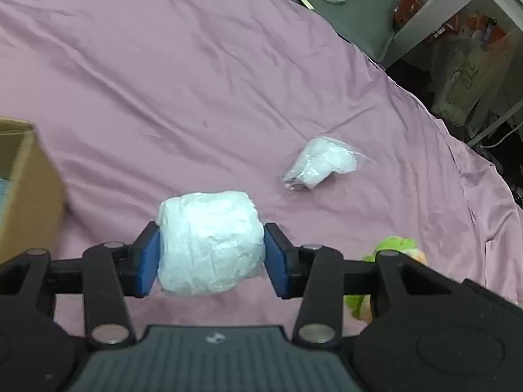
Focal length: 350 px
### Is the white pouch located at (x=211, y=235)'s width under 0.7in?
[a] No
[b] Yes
[a] No

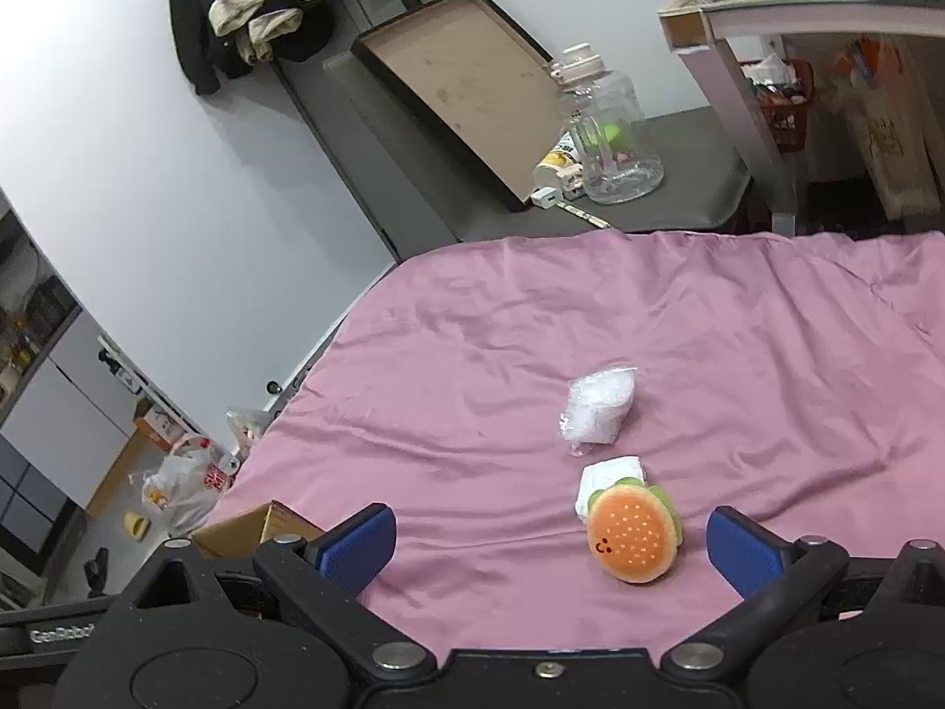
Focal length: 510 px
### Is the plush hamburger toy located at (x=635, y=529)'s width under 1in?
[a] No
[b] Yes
[a] No

